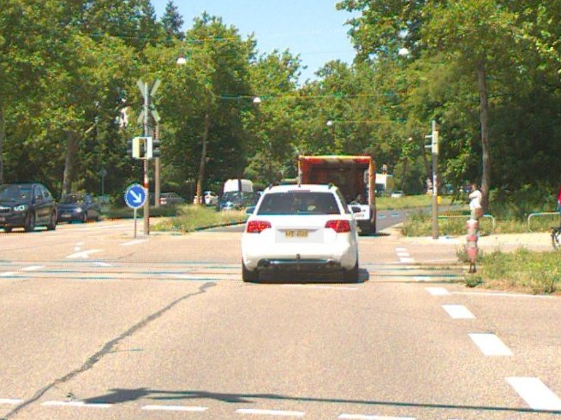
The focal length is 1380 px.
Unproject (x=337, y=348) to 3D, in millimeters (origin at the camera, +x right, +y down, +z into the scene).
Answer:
(493, 1157, 12136)

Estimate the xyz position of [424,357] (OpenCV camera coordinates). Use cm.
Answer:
(120, 117, 1153)

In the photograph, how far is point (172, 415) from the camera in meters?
8.88

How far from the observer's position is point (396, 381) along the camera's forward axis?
10.3 m

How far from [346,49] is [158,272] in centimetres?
2898

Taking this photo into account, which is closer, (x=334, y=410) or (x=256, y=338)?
(x=334, y=410)

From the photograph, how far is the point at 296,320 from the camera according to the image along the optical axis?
14.5 meters

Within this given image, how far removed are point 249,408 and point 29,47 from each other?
200ft

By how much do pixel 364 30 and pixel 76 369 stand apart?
134 ft

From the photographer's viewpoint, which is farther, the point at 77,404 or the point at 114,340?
the point at 114,340

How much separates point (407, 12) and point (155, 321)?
123 feet

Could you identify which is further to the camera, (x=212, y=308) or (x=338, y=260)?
(x=338, y=260)

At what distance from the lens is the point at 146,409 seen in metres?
8.99

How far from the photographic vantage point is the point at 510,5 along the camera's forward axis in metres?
47.4

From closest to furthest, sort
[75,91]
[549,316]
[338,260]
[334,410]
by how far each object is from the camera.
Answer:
[334,410] < [549,316] < [338,260] < [75,91]

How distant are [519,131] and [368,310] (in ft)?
141

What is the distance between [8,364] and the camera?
11285 mm

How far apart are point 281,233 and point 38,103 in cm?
5639

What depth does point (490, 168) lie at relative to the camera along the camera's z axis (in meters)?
66.0

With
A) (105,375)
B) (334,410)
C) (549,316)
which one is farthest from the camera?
(549,316)

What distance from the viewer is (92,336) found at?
13323 millimetres

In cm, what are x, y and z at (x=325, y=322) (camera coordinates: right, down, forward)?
(46, 111, 1434)

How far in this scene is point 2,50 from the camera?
6796 cm
